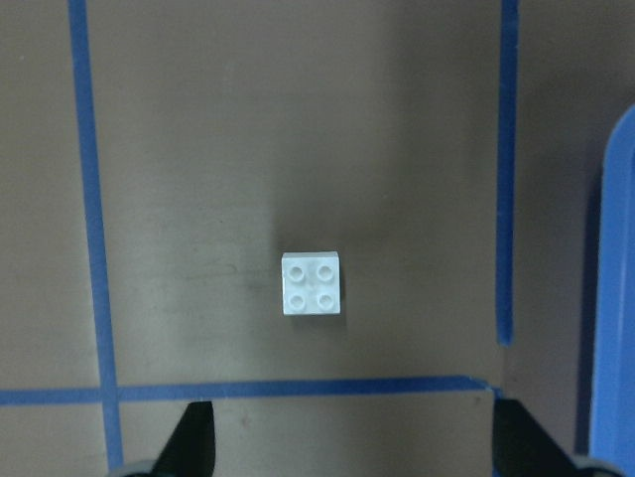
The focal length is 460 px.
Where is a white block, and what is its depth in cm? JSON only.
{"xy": [310, 272], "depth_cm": 25.5}
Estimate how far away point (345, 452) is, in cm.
28.9
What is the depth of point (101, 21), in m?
0.252
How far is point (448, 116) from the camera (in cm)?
26.1
